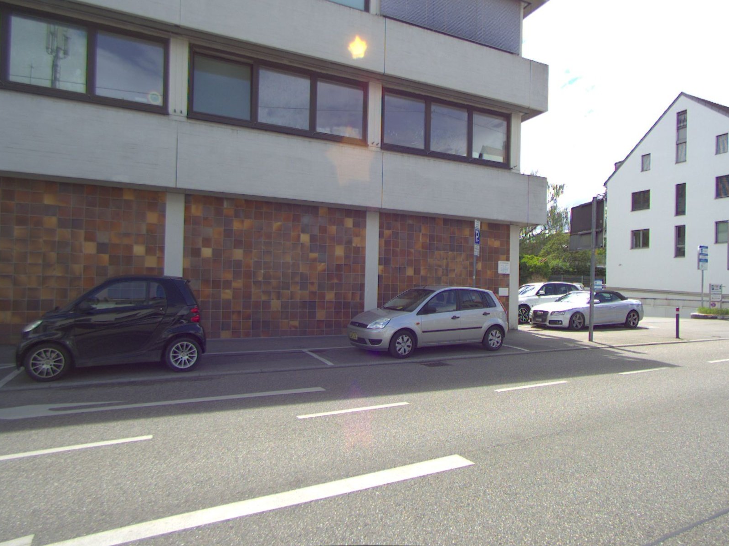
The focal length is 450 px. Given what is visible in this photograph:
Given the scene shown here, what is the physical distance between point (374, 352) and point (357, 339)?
482 mm

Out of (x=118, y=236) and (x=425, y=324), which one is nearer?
(x=425, y=324)

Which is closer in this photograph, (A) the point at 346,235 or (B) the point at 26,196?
(B) the point at 26,196

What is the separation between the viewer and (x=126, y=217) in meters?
10.5

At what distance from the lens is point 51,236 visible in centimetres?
995

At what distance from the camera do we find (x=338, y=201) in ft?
41.3

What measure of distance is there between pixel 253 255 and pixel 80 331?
17.2 feet

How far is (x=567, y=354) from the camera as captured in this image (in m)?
9.33

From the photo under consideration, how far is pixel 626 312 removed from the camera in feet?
54.2

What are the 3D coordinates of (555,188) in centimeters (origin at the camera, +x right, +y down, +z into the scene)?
(3127, -1340, 7307)

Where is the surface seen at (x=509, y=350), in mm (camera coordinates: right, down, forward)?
(3277, 1674, 10054)

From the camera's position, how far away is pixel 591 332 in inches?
524

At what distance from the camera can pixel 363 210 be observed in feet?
42.4

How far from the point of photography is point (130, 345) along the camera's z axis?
23.6 feet

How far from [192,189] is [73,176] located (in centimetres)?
248

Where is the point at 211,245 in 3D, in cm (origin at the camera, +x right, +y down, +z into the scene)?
(-383, -66, 1128)

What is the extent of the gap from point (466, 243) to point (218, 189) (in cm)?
764

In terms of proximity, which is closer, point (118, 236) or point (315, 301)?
point (118, 236)

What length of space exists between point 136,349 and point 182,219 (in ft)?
15.0

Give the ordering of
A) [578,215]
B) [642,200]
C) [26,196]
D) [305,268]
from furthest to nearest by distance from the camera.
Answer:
[642,200]
[578,215]
[305,268]
[26,196]

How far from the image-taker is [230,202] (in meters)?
11.5

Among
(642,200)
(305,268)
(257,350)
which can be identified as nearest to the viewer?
(257,350)

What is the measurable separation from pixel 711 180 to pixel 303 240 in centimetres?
3531
